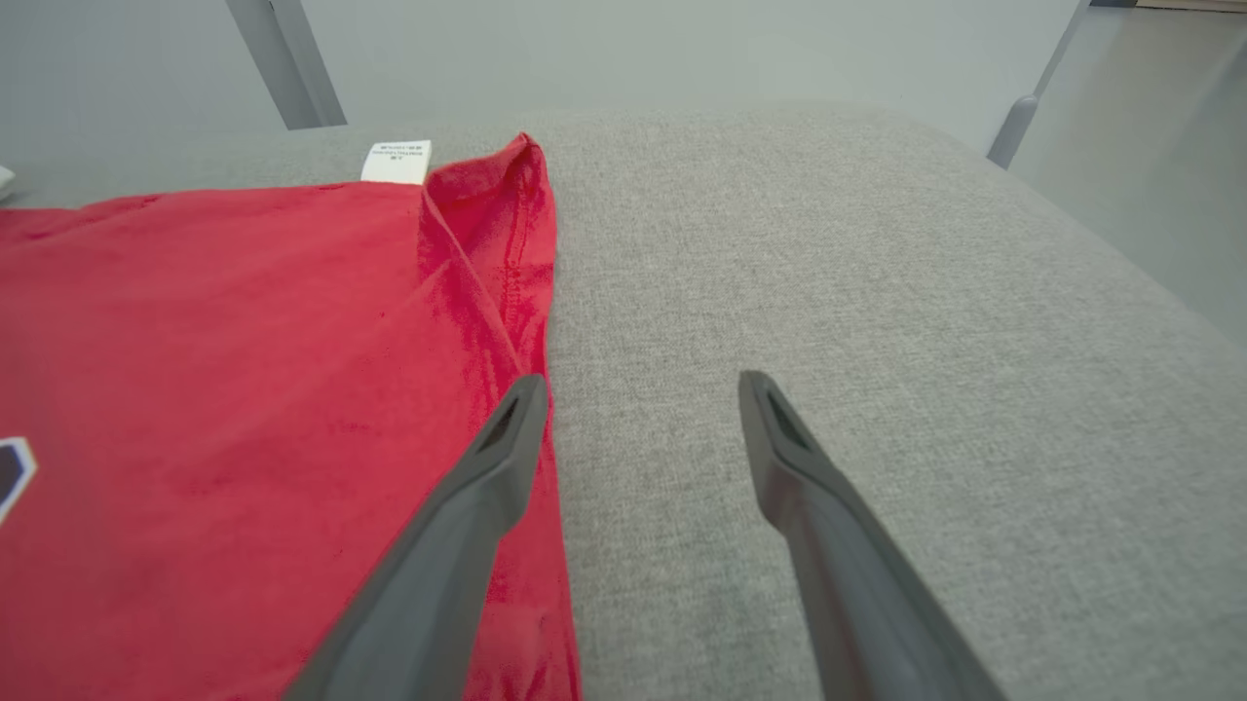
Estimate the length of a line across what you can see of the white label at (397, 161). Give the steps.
Real size ≈ 3.0 cm
Endpoints: (365, 159), (429, 163)
Size in the image = √((429 - 365)² + (163 - 159)²) = 64 px
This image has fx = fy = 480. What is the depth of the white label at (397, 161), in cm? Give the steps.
Distance = focal length · real size / size in the image = 480 · 3.0 / 64 = 22.5 cm
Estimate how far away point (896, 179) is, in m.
0.25
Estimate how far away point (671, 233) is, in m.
0.20
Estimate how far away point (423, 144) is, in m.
0.23
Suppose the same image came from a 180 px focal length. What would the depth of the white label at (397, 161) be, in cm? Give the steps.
Distance = focal length · real size / size in the image = 180 · 3.0 / 64 = 8.4 cm
